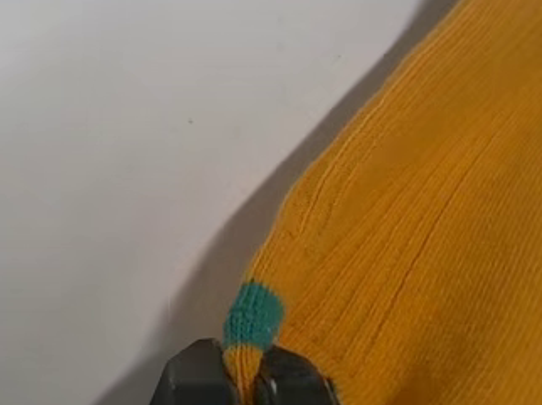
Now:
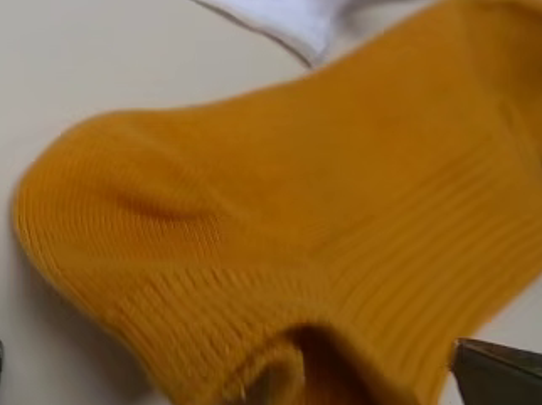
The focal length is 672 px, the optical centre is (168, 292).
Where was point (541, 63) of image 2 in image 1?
out of view
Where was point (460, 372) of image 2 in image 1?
on the gripper
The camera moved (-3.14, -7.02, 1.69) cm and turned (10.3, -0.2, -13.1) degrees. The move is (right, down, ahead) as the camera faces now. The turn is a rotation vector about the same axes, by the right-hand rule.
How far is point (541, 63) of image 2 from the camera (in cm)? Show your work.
Same point in image 1: out of view, so can't triangulate
Depth ≈ 19.2 cm
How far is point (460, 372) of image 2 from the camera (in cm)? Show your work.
Same point in image 1: it moves with the camera, so can't triangulate
Depth ≈ 9.5 cm
